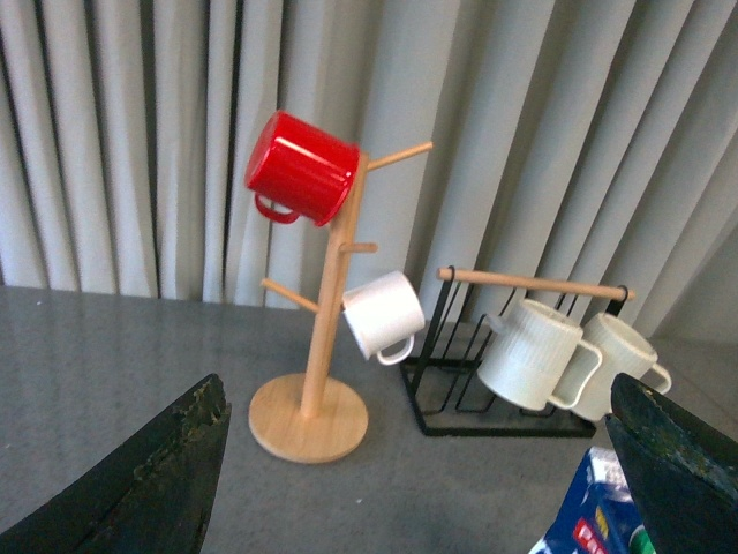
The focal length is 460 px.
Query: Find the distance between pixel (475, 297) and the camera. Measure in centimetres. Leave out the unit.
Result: 75.2
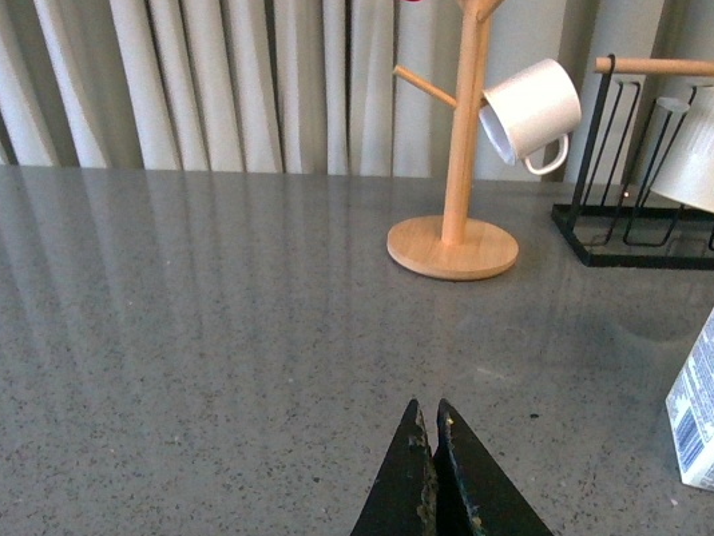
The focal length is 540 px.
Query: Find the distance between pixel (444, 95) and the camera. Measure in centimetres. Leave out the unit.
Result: 45.0
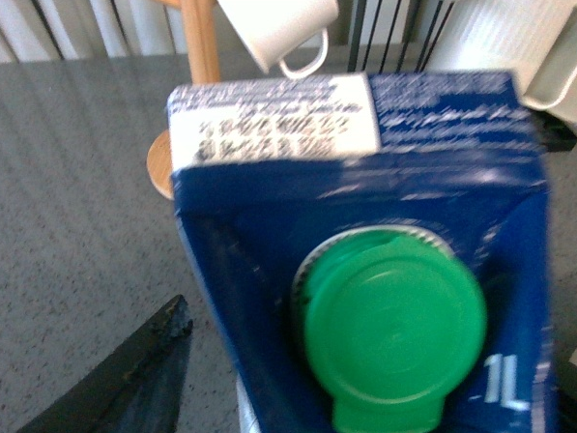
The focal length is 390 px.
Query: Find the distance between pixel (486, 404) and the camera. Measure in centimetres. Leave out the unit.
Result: 6.1
